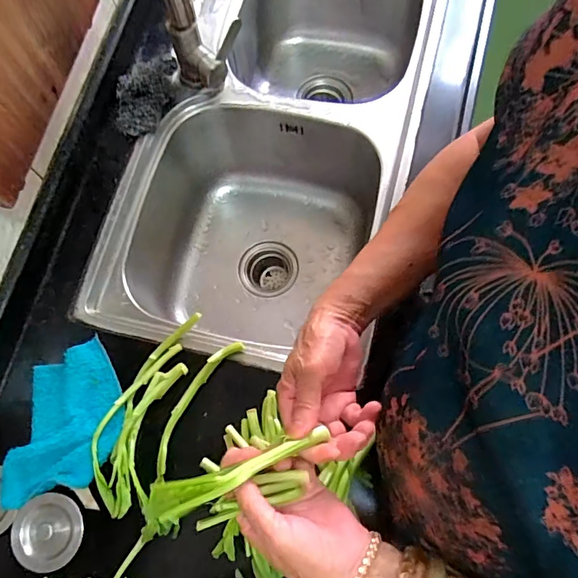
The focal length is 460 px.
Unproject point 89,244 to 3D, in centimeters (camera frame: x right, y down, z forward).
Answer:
(-30.9, -6.4, 72.3)

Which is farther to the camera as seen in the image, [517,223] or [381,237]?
[381,237]

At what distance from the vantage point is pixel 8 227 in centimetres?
61.9

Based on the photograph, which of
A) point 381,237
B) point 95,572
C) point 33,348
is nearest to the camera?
point 381,237

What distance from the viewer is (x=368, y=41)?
3.354 feet

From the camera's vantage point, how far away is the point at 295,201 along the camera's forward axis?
0.933 m

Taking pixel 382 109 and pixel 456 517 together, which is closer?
pixel 456 517

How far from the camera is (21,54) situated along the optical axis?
21.09 inches

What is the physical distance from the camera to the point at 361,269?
43.5 cm

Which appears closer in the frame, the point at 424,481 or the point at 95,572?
the point at 424,481

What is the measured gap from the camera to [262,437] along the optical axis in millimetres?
535

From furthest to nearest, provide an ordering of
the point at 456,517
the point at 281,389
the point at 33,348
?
the point at 33,348 → the point at 281,389 → the point at 456,517

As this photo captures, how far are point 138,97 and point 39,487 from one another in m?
0.583

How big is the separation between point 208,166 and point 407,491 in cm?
73.1

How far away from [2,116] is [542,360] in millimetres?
560

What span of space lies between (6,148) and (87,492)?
0.410 m

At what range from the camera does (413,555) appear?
33.9cm

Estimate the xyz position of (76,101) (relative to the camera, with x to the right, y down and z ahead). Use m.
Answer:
(-0.318, -0.274, 0.721)

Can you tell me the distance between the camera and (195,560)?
20.49 inches

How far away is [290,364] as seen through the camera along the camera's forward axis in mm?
397

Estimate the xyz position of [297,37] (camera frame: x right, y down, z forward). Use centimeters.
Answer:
(1.6, -52.4, 104.5)

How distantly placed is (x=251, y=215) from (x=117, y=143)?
278 millimetres

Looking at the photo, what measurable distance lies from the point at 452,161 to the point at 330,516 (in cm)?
33.3
